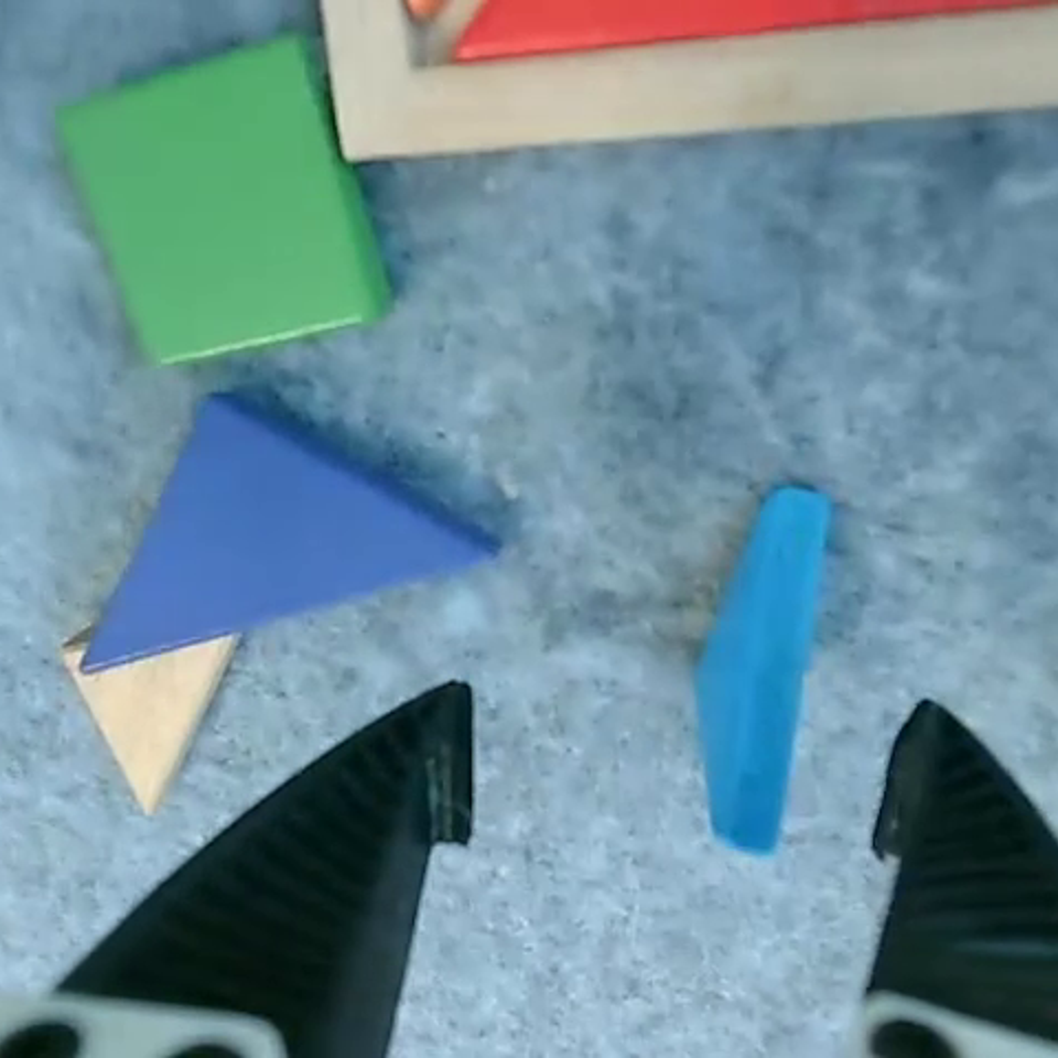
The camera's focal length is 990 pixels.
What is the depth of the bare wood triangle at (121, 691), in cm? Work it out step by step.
Real size ≈ 2.3 cm
Endpoints: (67, 665), (196, 726)
Size in the image = sqrt((196 - 67)^2 + (726 - 665)^2) = 143 px
Distance from the camera = focal length * real size / size in the image = 990 * 2.3 / 143 = 15.9 cm
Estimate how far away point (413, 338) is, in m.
0.139
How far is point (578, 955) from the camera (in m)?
0.175
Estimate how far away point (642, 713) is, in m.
0.154
